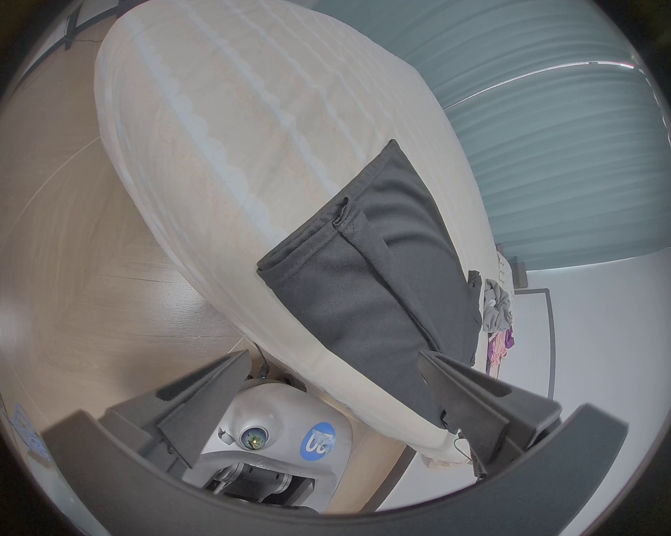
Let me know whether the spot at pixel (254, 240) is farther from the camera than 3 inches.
yes

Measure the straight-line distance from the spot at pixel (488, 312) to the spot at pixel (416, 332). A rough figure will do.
Just about 23 inches.

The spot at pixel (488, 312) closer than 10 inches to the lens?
no

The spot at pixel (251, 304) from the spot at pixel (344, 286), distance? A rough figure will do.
approx 3 inches

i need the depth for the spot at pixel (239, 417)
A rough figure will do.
It's about 9 inches away.

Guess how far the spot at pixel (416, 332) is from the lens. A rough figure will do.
Its depth is about 9 inches.

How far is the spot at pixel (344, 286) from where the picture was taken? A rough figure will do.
It's 6 inches away.

